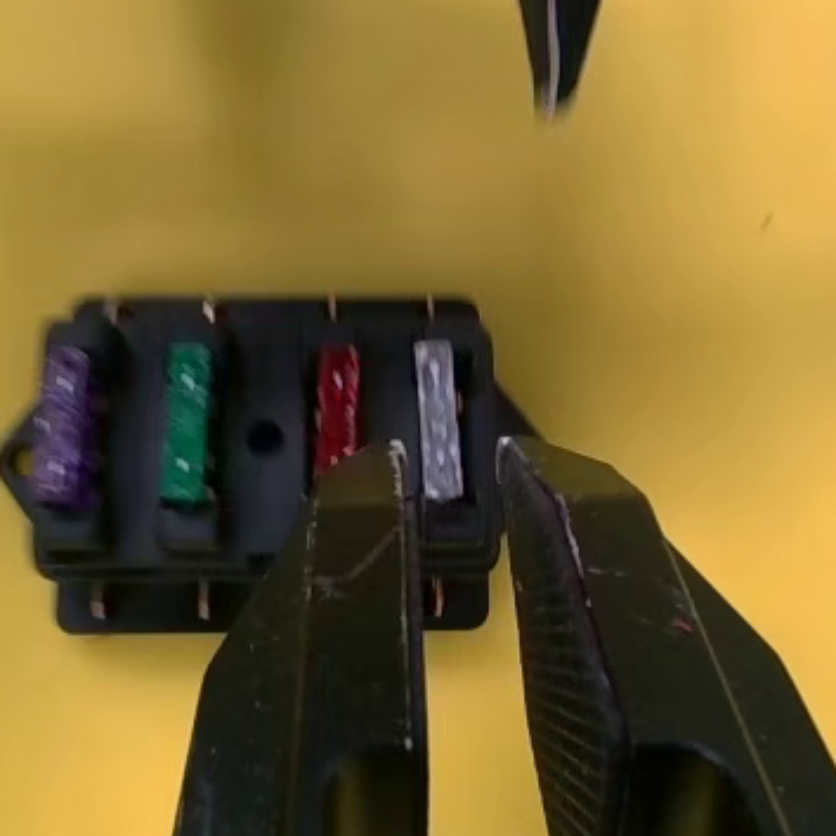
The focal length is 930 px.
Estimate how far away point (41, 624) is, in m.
0.142
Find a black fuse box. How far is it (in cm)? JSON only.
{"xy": [133, 565], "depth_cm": 13.0}
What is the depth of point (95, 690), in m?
0.140
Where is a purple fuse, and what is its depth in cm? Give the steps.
Location: (67, 412)
Edge pixels: (61, 506), (68, 348)
Apparent size = sqrt((68 - 61)**2 + (506 - 348)**2) = 158 px
Physical size ~ 2.2 cm
Depth = focal length * physical size / apparent size = 930 * 2.2 / 158 = 12.9 cm
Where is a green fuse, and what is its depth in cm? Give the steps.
Location: (192, 374)
Edge pixels: (186, 504), (189, 343)
Apparent size = sqrt((189 - 186)**2 + (504 - 343)**2) = 161 px
Physical size ~ 2.3 cm
Depth = focal length * physical size / apparent size = 930 * 2.3 / 161 = 13.3 cm
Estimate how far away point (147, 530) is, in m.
0.131
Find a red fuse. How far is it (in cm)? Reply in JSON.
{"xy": [338, 386], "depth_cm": 13.4}
